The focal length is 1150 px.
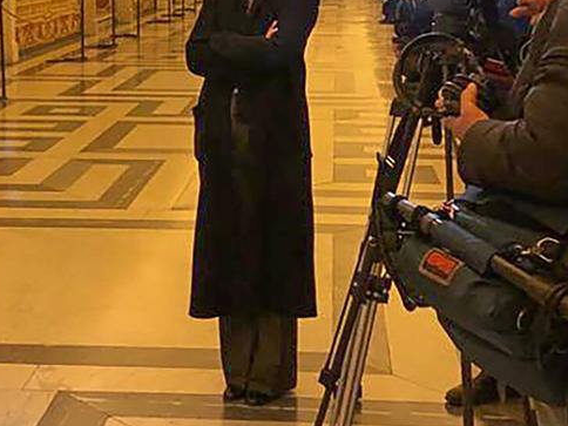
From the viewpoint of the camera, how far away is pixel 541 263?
208cm

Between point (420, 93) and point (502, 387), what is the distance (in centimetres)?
182

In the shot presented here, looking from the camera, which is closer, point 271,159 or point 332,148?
point 271,159

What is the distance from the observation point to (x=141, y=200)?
765cm

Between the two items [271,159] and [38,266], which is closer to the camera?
[271,159]

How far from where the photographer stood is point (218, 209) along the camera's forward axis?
13.3ft

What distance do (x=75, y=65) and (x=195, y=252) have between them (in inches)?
473

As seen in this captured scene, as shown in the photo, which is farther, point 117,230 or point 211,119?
point 117,230

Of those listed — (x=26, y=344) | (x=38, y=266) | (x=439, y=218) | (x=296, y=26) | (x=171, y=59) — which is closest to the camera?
(x=439, y=218)

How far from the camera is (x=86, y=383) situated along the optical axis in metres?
4.52

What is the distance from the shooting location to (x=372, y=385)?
4588 mm

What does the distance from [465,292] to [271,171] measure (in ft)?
6.45

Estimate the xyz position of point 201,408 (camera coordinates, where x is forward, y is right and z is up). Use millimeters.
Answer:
(4283, -307, -721)

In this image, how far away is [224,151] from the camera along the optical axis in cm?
402

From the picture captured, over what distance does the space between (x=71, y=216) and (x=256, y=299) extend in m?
3.32

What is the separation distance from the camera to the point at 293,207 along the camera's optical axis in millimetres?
4041

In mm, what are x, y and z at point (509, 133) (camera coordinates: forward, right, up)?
(2104, 410, 146)

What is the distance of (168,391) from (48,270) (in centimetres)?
179

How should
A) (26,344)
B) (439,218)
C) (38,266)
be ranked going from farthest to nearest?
1. (38,266)
2. (26,344)
3. (439,218)

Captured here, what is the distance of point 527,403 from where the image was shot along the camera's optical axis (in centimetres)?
373

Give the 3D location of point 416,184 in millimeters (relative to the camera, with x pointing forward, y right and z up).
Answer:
(8457, 963, 210)

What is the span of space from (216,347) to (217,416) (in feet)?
2.39

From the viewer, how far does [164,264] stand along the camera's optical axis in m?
6.16
